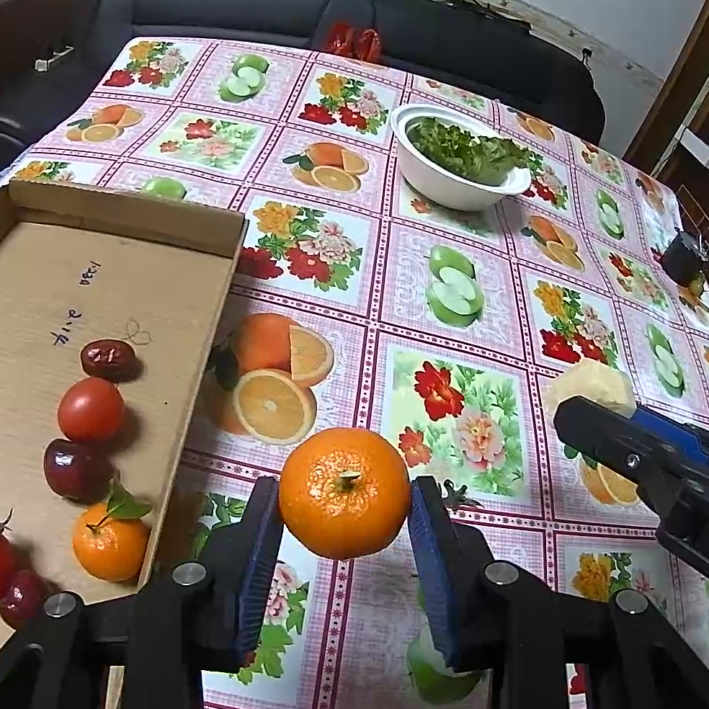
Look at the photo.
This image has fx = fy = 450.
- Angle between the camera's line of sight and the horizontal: 51°
